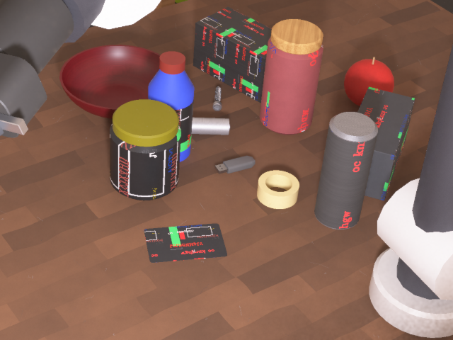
For the jar seen at (144, 149), the width is 3.1 in.
At full length, the can seen at (345, 170) measures close to 5.5 in.
End to end, the jar seen at (144, 149) spans about 4.6 in.
